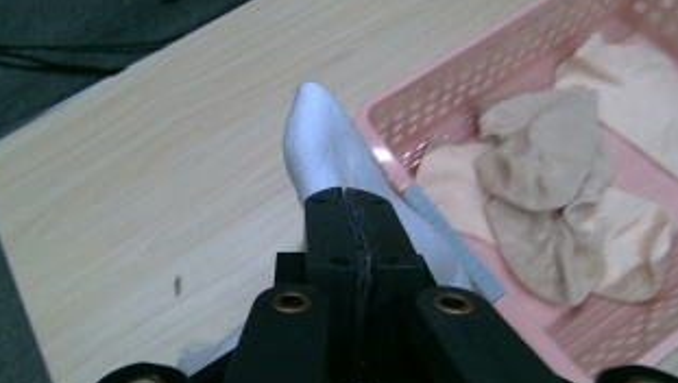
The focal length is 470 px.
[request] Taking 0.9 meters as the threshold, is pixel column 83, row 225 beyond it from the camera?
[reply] Nope
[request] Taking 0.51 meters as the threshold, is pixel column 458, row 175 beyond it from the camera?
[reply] Nope
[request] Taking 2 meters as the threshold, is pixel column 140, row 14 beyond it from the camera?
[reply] Nope
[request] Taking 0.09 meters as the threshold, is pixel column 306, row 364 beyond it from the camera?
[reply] Nope
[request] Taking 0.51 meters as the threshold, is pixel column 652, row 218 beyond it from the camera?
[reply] Nope
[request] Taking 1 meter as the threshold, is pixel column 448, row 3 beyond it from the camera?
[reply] Nope
